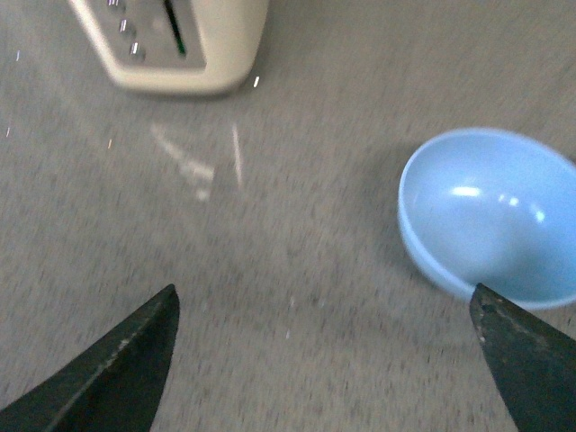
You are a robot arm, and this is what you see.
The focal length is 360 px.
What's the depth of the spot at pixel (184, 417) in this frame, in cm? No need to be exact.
It's 23cm away.
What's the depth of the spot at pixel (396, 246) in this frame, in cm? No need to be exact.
It's 29cm away.
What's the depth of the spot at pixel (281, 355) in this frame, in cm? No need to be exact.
It's 25cm away.
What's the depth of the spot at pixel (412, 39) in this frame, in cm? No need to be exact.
It's 44cm away.
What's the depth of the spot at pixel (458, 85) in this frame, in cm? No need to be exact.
It's 39cm away.
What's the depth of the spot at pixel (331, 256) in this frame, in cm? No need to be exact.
It's 28cm away.
